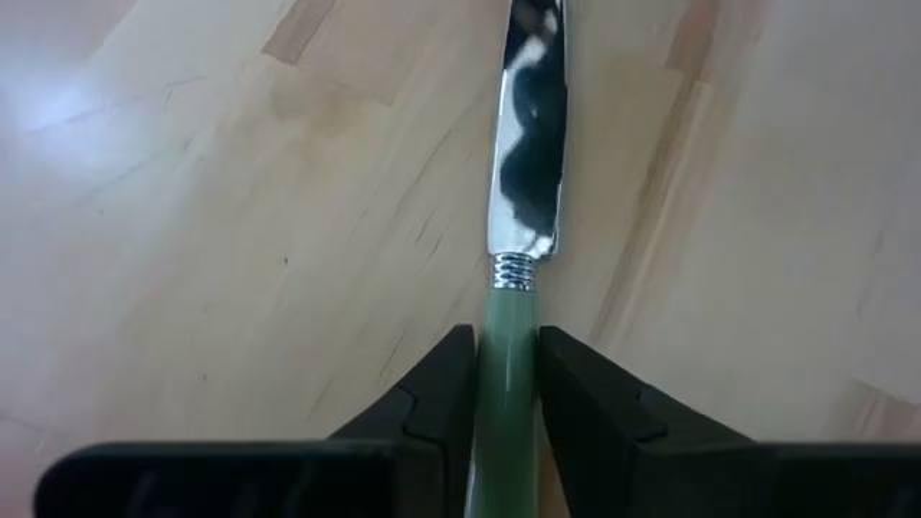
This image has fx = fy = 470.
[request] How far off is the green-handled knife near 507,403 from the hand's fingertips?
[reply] 1.6 cm
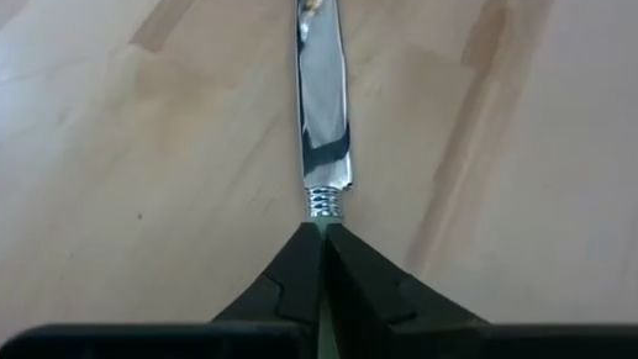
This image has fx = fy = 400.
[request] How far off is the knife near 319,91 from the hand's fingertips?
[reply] 5.1 cm
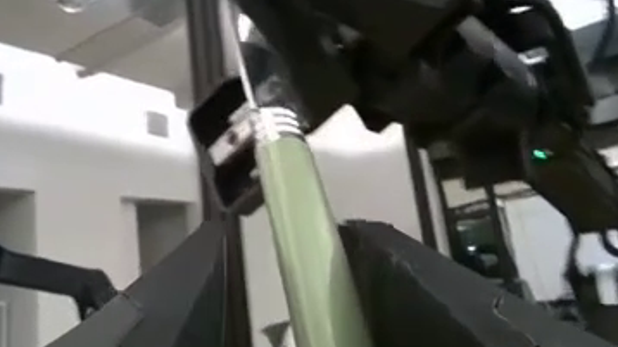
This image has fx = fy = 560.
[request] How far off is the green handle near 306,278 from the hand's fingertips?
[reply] 0.9 cm
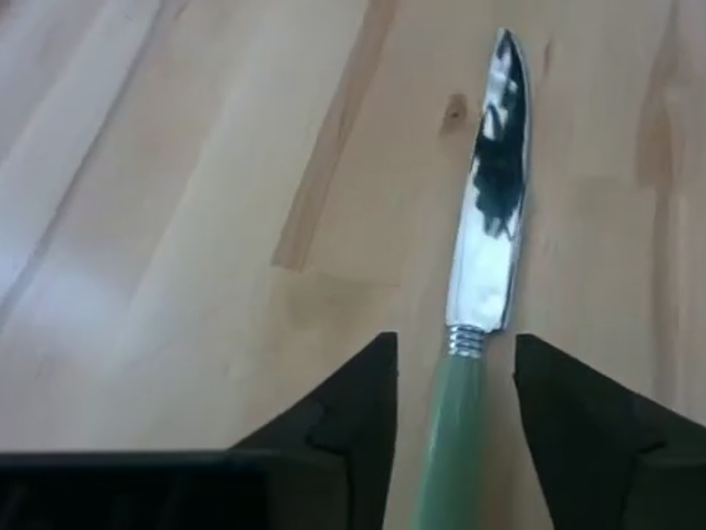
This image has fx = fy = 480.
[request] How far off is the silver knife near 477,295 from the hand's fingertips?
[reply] 3.1 cm
